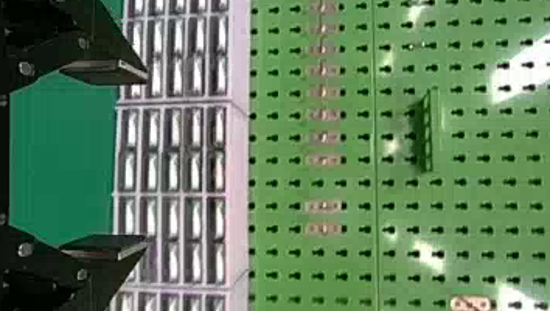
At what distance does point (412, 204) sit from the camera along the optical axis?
2.343 feet

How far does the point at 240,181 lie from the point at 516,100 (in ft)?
1.990

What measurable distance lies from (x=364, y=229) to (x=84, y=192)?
542mm

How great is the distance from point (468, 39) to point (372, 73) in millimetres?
221

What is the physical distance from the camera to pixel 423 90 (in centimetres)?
71.6

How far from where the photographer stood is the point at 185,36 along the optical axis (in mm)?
640

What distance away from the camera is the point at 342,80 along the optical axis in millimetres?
745

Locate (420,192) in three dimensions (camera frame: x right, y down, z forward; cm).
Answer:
(31.0, 7.8, 69.8)

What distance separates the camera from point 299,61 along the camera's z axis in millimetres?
764

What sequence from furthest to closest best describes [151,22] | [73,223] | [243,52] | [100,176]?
[243,52] → [151,22] → [100,176] → [73,223]

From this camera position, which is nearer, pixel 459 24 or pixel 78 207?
pixel 78 207

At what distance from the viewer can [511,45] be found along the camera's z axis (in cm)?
69.7

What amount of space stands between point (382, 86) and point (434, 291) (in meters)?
0.449

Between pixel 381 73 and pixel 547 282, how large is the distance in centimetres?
54.8

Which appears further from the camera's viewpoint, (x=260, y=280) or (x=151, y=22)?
(x=260, y=280)

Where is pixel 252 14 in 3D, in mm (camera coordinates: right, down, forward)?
(-52, -329, 791)

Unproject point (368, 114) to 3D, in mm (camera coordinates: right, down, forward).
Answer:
(208, -91, 732)

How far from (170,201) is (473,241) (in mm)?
612

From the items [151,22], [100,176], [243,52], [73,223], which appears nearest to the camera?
[73,223]

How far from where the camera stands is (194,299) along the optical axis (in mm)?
592

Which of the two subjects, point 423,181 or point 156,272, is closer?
point 156,272

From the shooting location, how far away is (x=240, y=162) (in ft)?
2.237

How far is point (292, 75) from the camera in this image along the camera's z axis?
2.504 feet
